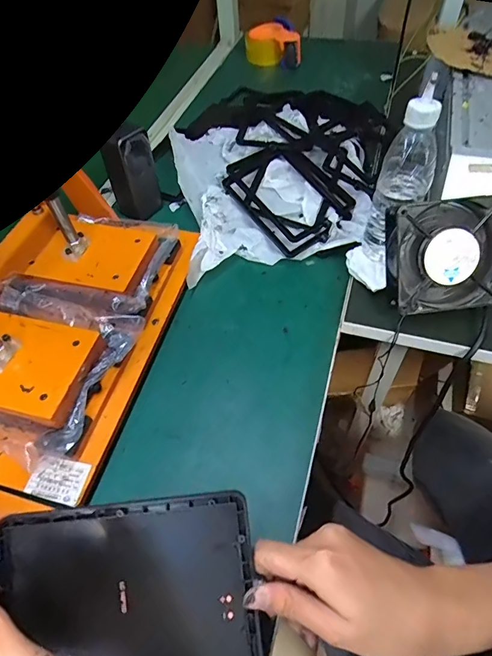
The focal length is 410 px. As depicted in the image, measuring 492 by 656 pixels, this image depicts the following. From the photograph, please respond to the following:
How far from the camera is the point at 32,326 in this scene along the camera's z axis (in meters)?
0.441

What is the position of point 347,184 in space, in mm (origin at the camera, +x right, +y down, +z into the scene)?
(147, -208, 590)

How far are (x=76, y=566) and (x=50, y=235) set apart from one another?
1.299ft

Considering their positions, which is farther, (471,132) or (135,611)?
(471,132)

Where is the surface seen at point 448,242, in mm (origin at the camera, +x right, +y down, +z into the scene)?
(218, -92, 437)

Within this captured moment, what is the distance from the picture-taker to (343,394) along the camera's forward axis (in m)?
1.104

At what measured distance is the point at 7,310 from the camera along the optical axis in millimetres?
462

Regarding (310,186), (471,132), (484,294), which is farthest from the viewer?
(310,186)

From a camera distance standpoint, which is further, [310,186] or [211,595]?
[310,186]

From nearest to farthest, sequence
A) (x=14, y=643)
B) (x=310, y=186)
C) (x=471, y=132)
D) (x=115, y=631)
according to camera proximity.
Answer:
(x=14, y=643) < (x=115, y=631) < (x=471, y=132) < (x=310, y=186)

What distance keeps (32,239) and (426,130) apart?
471mm

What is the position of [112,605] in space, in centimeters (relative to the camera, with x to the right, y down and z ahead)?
(-8.6, 17.8, 26.1)

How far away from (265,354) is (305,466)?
0.456 feet

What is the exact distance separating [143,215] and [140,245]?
130 mm

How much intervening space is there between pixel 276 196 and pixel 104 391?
378 mm

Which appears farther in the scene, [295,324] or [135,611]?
[295,324]

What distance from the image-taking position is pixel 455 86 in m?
0.586

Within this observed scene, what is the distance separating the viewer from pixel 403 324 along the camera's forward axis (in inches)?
18.40

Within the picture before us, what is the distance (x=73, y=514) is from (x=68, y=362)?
18.5cm

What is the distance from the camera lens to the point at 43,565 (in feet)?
0.858

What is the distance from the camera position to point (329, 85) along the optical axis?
87.0 cm

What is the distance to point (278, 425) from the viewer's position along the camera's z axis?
425 millimetres

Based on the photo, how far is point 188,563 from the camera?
0.265 m
